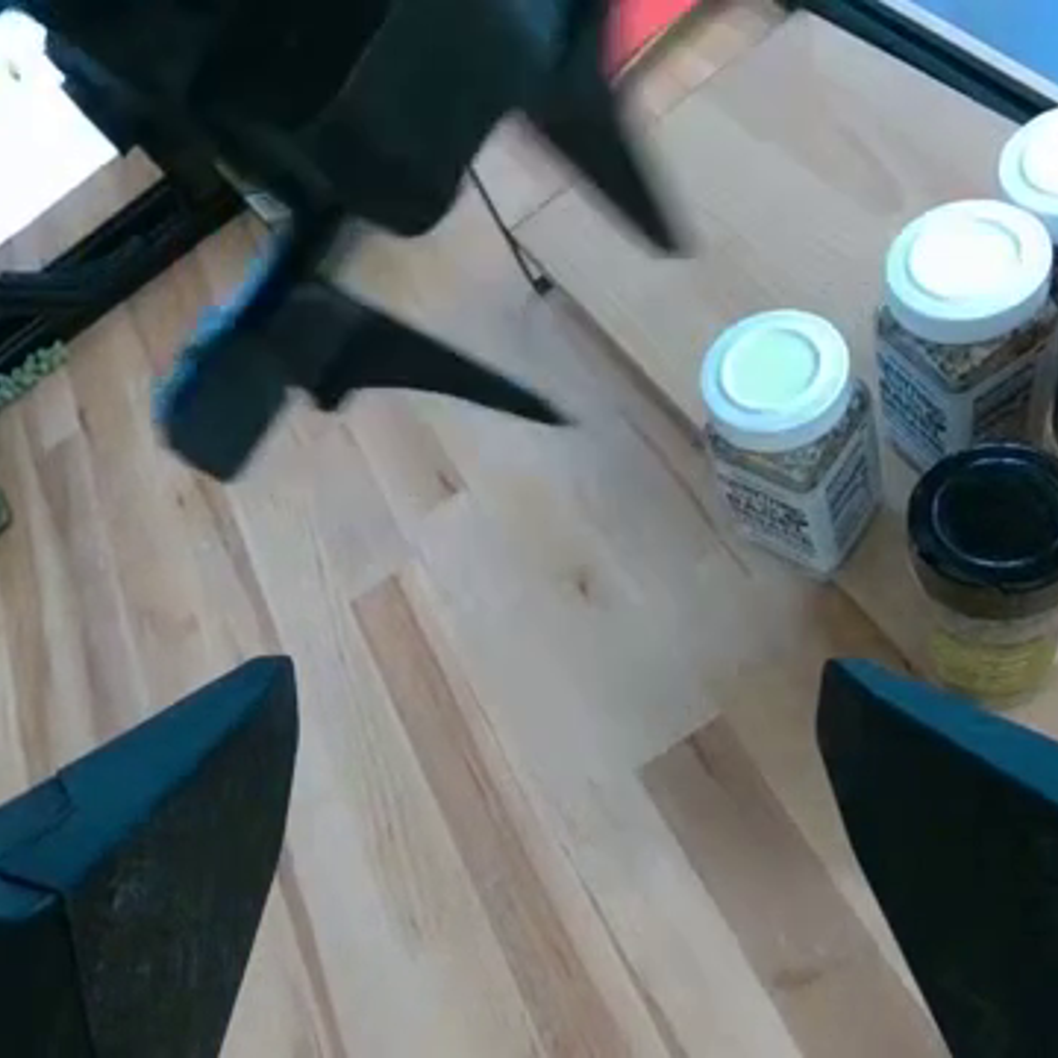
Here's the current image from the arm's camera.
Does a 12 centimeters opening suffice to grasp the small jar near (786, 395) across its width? yes
